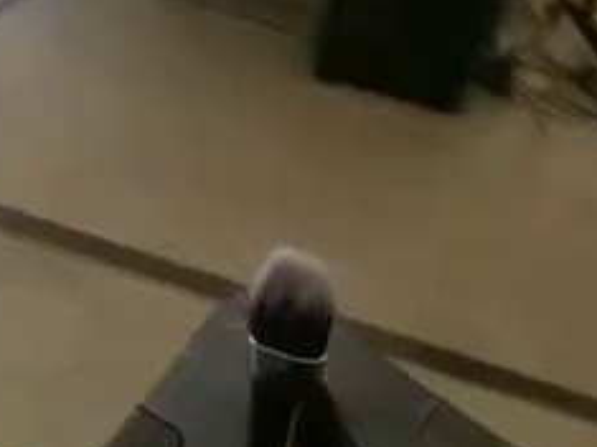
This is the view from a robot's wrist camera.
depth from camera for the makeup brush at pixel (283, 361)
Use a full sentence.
Looking through the camera, the makeup brush at pixel (283, 361) is about 0.089 m away.
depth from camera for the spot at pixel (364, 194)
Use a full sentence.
Looking through the camera, the spot at pixel (364, 194) is about 2.138 m away.
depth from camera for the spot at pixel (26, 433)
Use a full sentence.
Looking through the camera, the spot at pixel (26, 433) is about 1.356 m away.
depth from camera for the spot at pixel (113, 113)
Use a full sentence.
Looking through the camera, the spot at pixel (113, 113) is about 2.210 m away.
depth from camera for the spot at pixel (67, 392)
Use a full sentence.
Looking through the camera, the spot at pixel (67, 392) is about 1.442 m away.
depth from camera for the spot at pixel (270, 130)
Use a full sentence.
Looking through the camera, the spot at pixel (270, 130) is about 2.284 m away.
